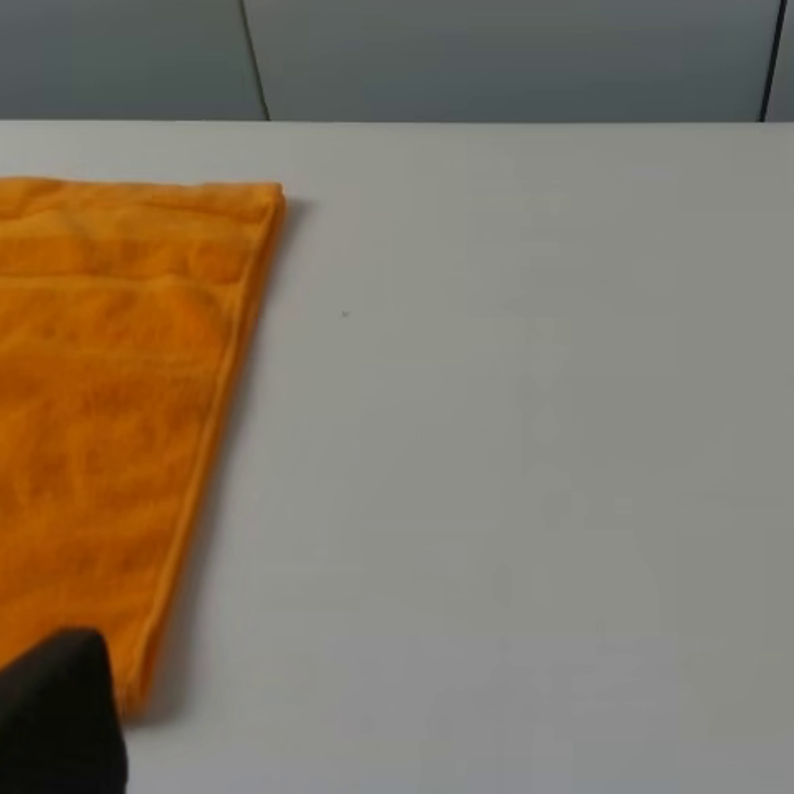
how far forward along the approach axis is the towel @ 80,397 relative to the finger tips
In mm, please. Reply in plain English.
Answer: 364 mm forward.
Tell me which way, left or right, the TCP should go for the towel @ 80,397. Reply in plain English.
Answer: From what I can see, left.
